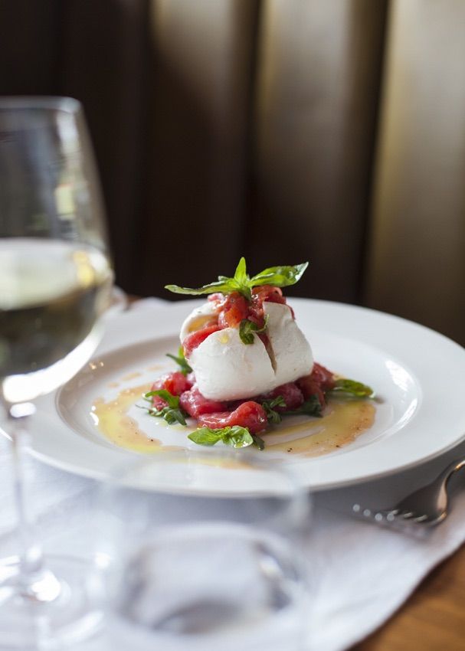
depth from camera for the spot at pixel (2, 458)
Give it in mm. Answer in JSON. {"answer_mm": 683}
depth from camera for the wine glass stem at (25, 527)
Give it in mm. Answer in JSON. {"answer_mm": 553}
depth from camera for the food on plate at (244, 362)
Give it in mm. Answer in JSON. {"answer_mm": 750}
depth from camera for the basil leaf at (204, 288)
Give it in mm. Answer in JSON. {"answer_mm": 742}
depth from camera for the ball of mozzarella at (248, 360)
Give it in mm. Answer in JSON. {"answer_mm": 751}
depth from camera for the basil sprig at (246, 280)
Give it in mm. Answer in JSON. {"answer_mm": 754}
